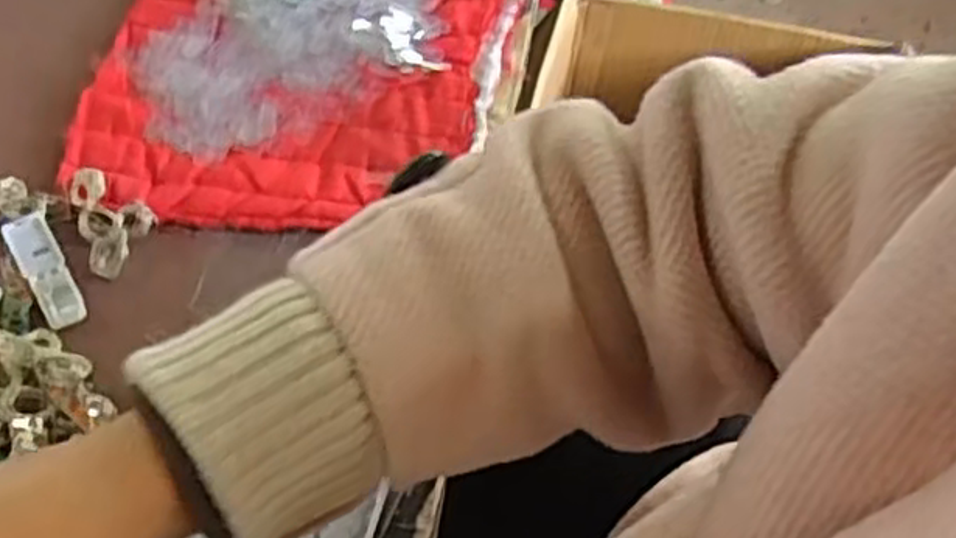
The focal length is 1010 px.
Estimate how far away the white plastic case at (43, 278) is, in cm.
47.0
